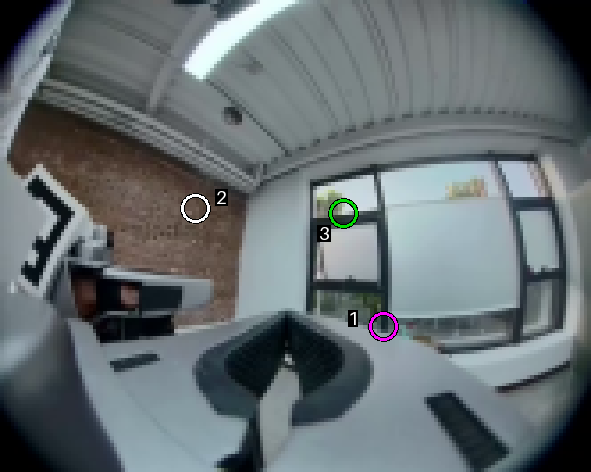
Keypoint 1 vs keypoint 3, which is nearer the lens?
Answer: keypoint 1
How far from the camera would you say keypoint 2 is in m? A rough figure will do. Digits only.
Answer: 1.7
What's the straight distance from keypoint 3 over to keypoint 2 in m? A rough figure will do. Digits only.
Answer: 1.9
